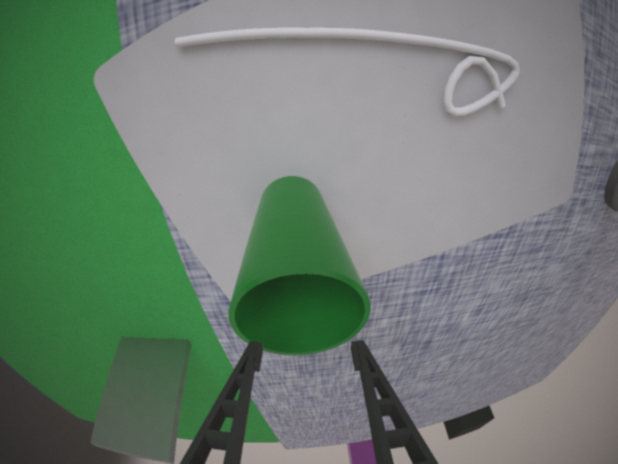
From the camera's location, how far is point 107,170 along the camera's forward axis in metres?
0.938

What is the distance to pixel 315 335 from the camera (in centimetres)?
15.6

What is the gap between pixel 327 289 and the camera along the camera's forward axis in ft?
0.571

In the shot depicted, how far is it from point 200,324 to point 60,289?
0.989 metres

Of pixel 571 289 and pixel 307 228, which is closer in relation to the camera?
pixel 307 228

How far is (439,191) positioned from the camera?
0.733ft

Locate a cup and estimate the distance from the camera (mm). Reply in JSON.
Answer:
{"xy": [301, 299], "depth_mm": 177}

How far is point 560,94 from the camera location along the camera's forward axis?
6.64 inches

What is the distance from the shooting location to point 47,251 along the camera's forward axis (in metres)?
1.128

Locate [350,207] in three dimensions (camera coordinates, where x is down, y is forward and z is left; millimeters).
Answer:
(-20, 225, -33)

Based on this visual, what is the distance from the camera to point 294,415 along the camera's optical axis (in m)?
0.510

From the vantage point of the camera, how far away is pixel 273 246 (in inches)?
5.02

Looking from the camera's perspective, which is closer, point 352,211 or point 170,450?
point 352,211

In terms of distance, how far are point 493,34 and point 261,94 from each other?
18.0 centimetres

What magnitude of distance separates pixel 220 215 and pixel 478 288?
0.311m

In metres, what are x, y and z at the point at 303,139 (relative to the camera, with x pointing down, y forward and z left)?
(-0.064, 0.190, 0.004)

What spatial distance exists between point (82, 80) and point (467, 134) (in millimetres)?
1196

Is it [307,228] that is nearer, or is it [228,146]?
[307,228]
